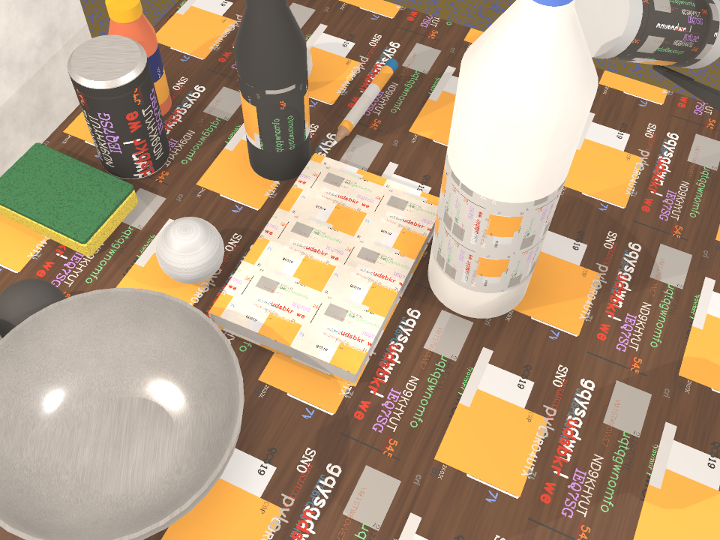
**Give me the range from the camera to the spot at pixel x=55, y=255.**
71.0 centimeters.

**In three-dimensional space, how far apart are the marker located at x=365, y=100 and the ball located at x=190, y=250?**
26.3 centimeters.

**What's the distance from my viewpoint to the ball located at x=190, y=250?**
65.3 centimeters.

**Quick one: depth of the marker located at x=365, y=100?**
81.0 centimeters.

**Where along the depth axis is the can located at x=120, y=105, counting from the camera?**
68.0 centimeters.

